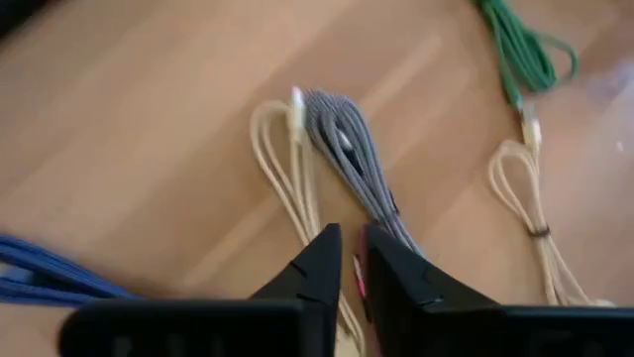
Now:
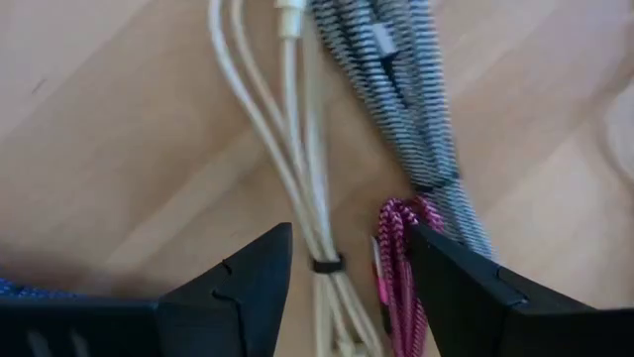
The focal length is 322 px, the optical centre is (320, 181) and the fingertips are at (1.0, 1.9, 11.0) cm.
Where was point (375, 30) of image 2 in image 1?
[341, 136]
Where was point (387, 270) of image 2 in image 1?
[363, 276]
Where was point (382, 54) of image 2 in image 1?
[345, 148]
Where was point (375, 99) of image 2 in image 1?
[344, 171]
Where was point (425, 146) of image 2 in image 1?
[374, 196]
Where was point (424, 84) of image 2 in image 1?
[370, 163]
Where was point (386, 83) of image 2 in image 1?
[349, 163]
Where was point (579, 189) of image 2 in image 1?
[481, 219]
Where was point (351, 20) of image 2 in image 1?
[328, 132]
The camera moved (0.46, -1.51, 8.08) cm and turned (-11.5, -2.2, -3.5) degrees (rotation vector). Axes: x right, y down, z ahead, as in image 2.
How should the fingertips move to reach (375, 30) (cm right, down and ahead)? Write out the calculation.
Match in image 1: (341, 136)
Lens distortion: small
Corrected for the turn = (341, 136) rotated by (11.5, 2.2, 3.5) degrees = (360, 69)
Parallax in y = 69 - 30 = 39 px
Pixels from centre = 69 - 181 = -112 px
Depth = (focal length × move down - pixels from centre × move ahead) / parallax = (322 × (-1.51) - (-112) × 8.08) / 39 = (-486.22 - (-904.96)) / 39 = 418.74 / 39 = 10.7 cm
Right of the camera = (x - centre x) × depth / focal length = (375 - 320) × 10.7 / 322 = 1.8 cm
Down from the camera = (y - centre y) × depth / focal length = (30 - 181) × 10.7 / 322 = -5.0 cm
Offset = (right, down, depth) - fingertips = (1.8, -5.0, 10.7) - (1.0, 1.9, 11.0) = (0.8, -6.9, -0.3) cm
Would closing now pinch that exact spot? no
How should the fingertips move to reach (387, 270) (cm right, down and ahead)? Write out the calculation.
Match in image 1: (363, 276)
Lens distortion: small
Corrected for the turn = (363, 276) rotated by (11.5, 2.2, 3.5) degrees = (370, 212)
Parallax in y = 212 - 270 = -58 px
Pixels from centre = 212 - 181 = 31 px
Depth = (focal length × move down - pixels from centre × move ahead) / parallax = (322 × (-1.51) - 31 × 8.08) / (-58) = (-486.22 - 250.48) / (-58) = -736.7 / (-58) = 12.7 cm
Right of the camera = (x - centre x) × depth / focal length = (387 - 320) × 12.7 / 322 = 2.6 cm
Down from the camera = (y - centre y) × depth / focal length = (270 - 181) × 12.7 / 322 = 3.5 cm
Offset = (right, down, depth) - fingertips = (2.6, 3.5, 12.7) - (1.0, 1.9, 11.0) = (1.6, 1.6, 1.7) cm
Would closing now pinch that exact spot? no
